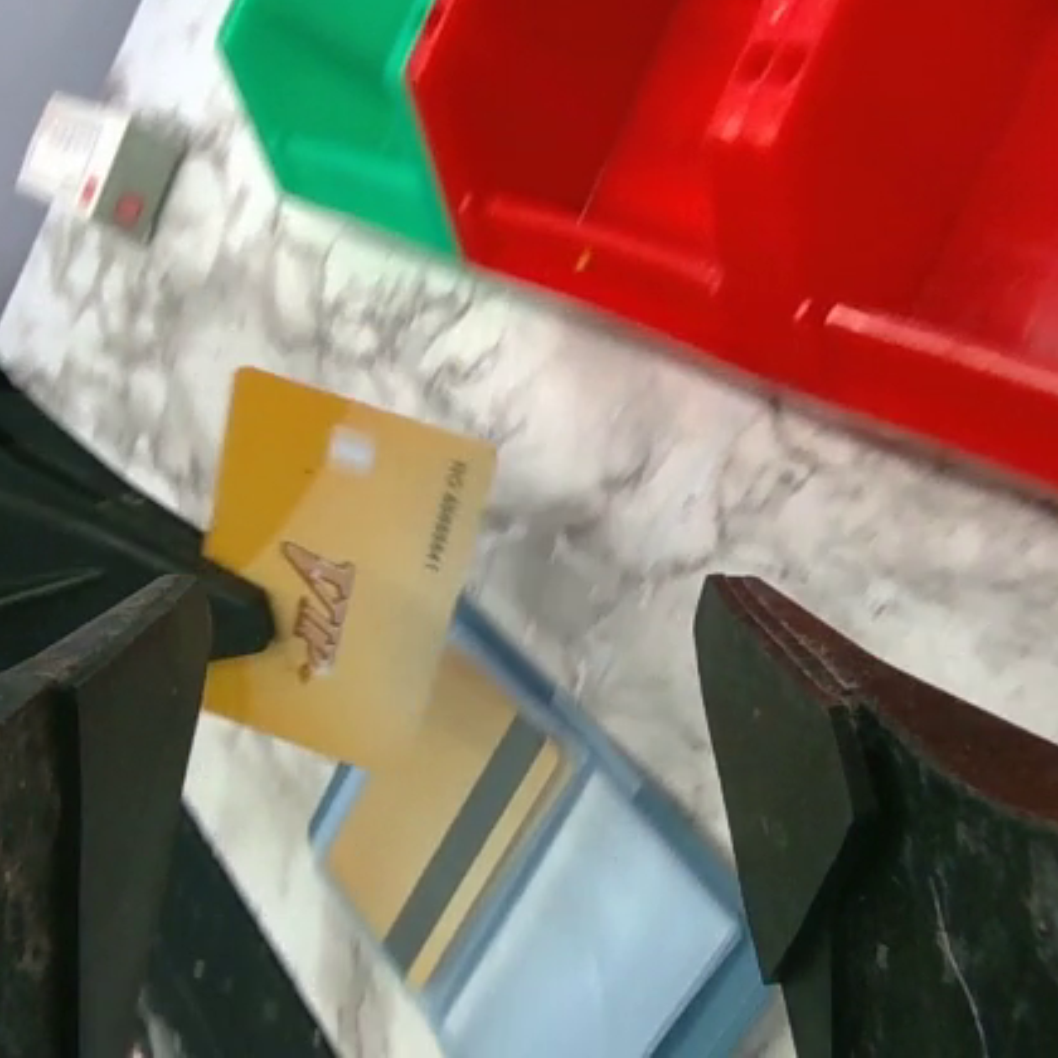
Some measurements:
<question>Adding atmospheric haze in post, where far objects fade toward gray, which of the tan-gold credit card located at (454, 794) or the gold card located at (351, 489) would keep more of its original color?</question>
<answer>The gold card.</answer>
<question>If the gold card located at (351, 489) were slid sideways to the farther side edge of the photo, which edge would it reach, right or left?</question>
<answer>Right.</answer>
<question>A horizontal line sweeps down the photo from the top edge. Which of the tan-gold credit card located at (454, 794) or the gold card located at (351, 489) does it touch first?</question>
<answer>The gold card.</answer>
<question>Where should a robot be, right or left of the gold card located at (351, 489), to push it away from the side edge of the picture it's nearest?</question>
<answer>Left.</answer>
